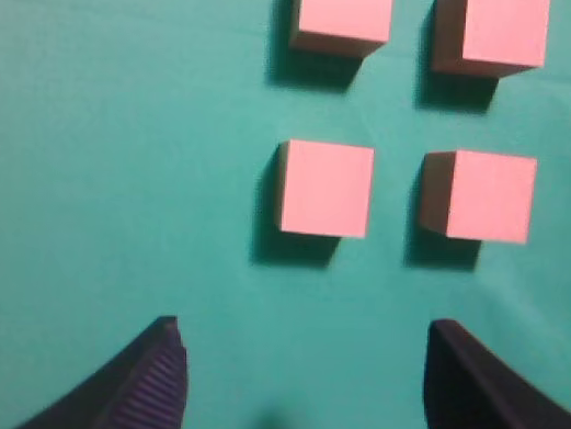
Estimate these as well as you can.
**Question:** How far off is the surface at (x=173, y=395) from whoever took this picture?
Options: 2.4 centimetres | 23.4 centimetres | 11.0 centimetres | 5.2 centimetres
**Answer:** 11.0 centimetres

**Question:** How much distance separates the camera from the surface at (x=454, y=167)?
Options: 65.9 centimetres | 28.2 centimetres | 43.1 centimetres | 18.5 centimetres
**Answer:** 18.5 centimetres

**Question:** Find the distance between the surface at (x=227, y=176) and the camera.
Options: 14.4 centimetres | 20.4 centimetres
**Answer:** 20.4 centimetres

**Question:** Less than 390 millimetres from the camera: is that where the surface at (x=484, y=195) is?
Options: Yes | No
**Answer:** Yes

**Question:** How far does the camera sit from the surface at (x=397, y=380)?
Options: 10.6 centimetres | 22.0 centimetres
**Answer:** 22.0 centimetres

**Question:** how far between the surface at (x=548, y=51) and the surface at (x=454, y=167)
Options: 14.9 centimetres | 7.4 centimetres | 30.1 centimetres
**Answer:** 7.4 centimetres

